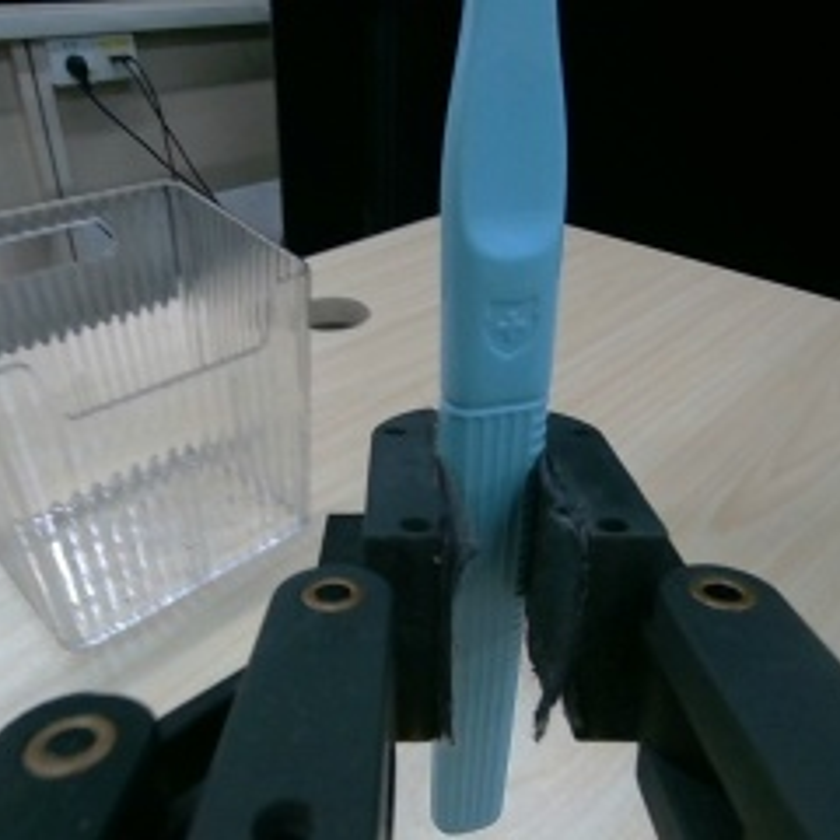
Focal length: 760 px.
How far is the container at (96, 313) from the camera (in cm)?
26.6
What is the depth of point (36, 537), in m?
0.21
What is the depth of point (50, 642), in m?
0.25
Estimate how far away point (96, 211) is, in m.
0.27
